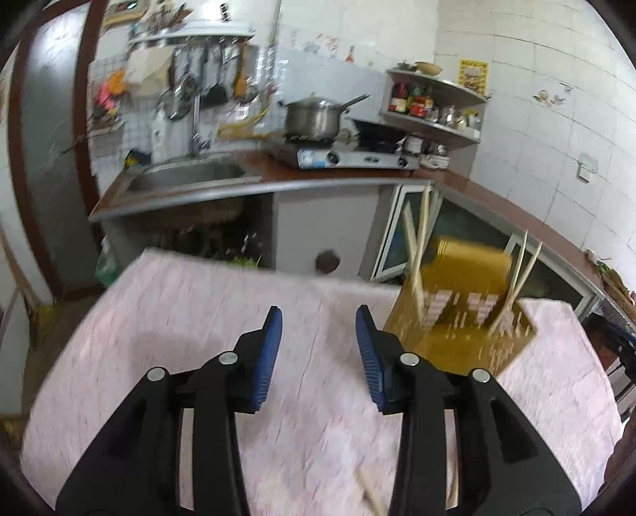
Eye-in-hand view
Input: Depth of the spot at pixel (244,143) minus depth of the spot at pixel (189,397)?
A. 250 cm B. 165 cm C. 109 cm
Output: C
Input: Does the spot at pixel (391,319) appear closer to the camera than the spot at pixel (228,431) in this picture?
A. No B. Yes
Output: A
Input: depth from camera for the spot at pixel (249,158)
A. 102 cm B. 169 cm
Output: A
Input: From where this photo was taken, how far away is the spot at pixel (266,113)?
A. 57 cm B. 29 cm C. 113 cm
Output: C
